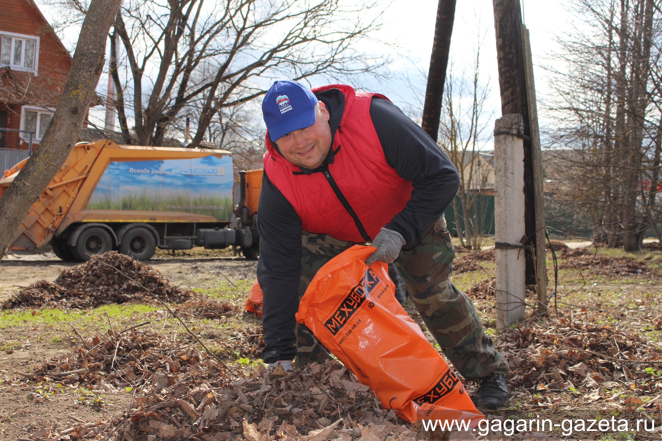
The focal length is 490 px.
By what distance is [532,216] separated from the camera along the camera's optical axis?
4.93m

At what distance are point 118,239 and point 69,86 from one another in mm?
10931

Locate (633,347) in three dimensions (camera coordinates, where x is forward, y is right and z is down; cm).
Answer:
(381, 234, 98)

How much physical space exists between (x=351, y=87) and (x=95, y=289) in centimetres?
601

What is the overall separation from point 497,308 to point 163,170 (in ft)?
37.7

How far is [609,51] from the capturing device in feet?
42.3

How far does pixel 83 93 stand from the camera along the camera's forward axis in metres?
3.30

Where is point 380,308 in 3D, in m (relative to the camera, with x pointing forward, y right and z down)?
(2.43, 0.24, 0.43)

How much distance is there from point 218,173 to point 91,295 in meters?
8.10

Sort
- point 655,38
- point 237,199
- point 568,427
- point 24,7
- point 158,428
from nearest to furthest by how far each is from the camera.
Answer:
1. point 158,428
2. point 568,427
3. point 655,38
4. point 237,199
5. point 24,7

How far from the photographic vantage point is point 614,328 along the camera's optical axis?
4.20 meters

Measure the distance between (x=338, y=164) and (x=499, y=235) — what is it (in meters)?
2.57

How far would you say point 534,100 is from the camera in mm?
4820

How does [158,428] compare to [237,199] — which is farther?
[237,199]

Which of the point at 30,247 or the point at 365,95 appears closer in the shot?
the point at 365,95

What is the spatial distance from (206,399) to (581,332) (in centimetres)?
316

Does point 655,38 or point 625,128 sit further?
point 625,128

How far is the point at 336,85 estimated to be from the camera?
9.79 feet

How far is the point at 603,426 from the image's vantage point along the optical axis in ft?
8.73

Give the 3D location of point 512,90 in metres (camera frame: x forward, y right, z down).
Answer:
(4.87, 1.80, -1.28)

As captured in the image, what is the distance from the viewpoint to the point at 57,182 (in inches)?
494

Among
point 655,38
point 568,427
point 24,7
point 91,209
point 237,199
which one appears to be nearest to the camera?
point 568,427

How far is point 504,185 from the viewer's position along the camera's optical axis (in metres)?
4.71
